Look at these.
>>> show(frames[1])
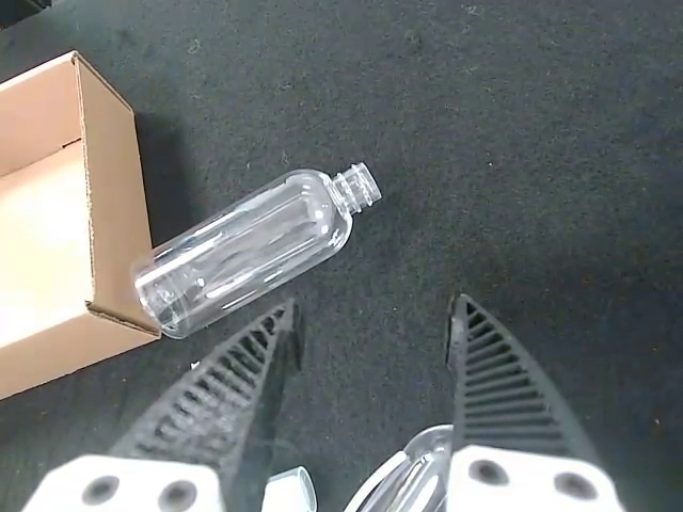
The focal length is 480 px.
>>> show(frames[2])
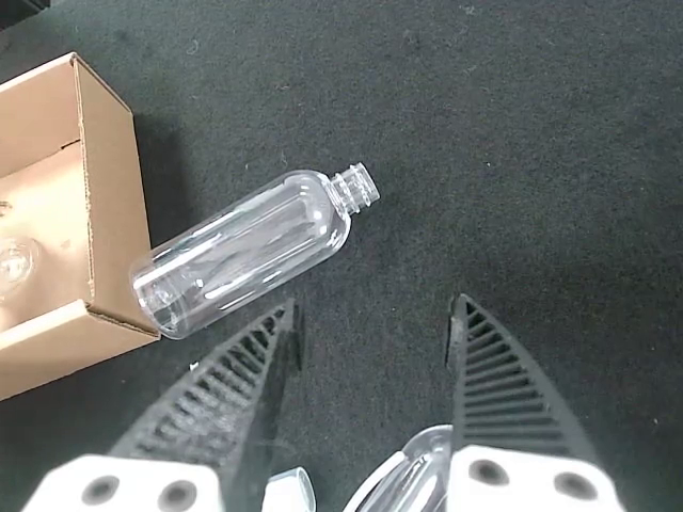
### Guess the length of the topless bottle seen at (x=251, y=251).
Roughly 110 millimeters

